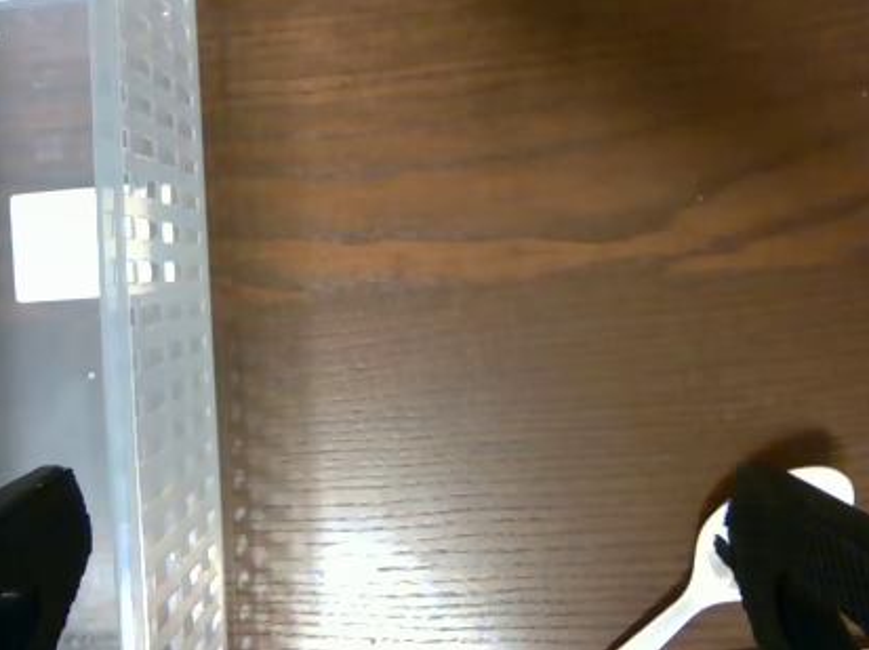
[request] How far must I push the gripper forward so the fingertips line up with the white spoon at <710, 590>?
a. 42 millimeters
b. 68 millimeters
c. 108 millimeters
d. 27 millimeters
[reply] c
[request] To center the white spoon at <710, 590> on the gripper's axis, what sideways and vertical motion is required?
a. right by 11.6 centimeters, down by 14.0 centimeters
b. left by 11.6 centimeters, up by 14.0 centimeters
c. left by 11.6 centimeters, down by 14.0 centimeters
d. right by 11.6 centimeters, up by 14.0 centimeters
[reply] a
